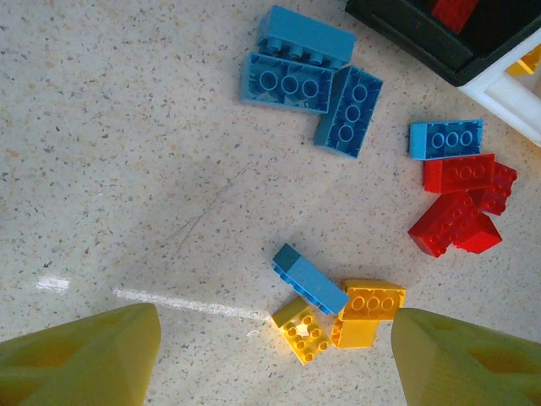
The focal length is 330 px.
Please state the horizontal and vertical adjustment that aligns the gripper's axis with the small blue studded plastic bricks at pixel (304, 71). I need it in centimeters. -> 2.0 centimeters to the right and 4.9 centimeters up
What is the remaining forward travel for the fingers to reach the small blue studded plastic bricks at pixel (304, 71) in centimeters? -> about 19.1 centimeters
